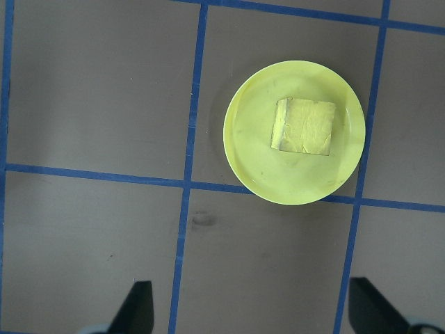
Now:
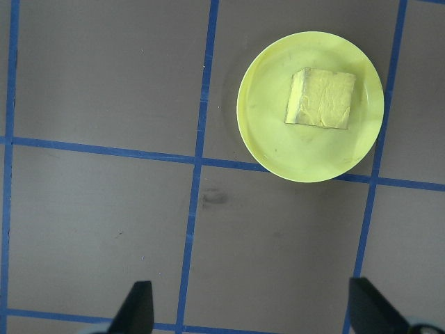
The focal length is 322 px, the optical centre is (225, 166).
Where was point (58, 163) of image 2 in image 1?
[50, 188]
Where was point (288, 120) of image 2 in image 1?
[273, 145]
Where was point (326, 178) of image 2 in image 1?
[311, 200]
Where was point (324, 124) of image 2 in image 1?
[306, 151]
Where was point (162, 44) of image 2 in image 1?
[150, 72]
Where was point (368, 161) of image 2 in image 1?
[351, 183]
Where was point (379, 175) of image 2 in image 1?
[363, 196]
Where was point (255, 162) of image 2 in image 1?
[242, 185]
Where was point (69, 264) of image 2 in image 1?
[61, 287]
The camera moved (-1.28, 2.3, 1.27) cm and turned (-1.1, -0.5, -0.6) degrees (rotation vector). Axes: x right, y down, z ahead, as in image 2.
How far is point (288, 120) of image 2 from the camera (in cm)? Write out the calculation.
Same point in image 1: (273, 145)
Lens distortion: small
With the camera's turn undone = (273, 145) rotated by (1.1, 0.5, 0.6) degrees = (276, 139)
Shift in y = 139 − 120 = 19 px
Pixels from centre = 139 − 166 = -27 px
Depth = (focal length × move down − pixels from centre × move ahead) ÷ shift = (322 × 2.3 − (-27) × 1.27) ÷ 19 = (740.6 − (-34.29)) ÷ 19 = 774.89 ÷ 19 = 40.8 cm
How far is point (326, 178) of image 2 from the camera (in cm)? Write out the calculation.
Same point in image 1: (311, 200)
Lens distortion: small
With the camera's turn undone = (311, 200) rotated by (1.1, 0.5, 0.6) degrees = (314, 195)
Shift in y = 195 − 178 = 17 px
Pixels from centre = 195 − 166 = 29 px
Depth = (focal length × move down − pixels from centre × move ahead) ÷ shift = (322 × 2.3 − 29 × 1.27) ÷ 17 = (740.6 − 36.83) ÷ 17 = 703.77 ÷ 17 = 41.4 cm
